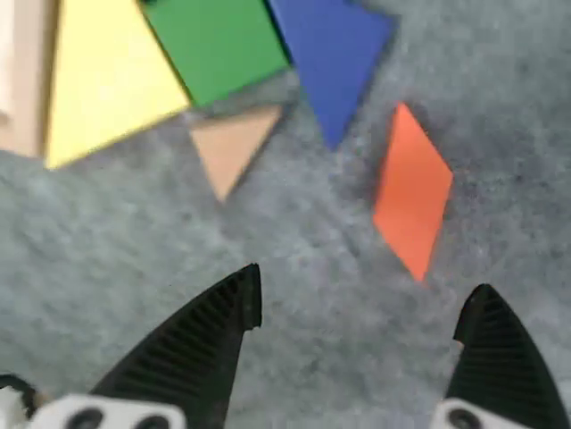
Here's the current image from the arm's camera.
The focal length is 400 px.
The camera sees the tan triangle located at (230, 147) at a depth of 16 cm.
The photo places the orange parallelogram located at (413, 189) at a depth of 16 cm.
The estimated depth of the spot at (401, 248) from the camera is 17 cm.
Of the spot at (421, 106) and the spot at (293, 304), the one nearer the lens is the spot at (421, 106).
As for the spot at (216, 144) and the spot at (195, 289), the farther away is the spot at (195, 289).
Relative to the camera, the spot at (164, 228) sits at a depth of 18 cm.
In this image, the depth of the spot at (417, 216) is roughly 16 cm.
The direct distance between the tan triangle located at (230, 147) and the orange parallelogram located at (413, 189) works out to 7 cm.
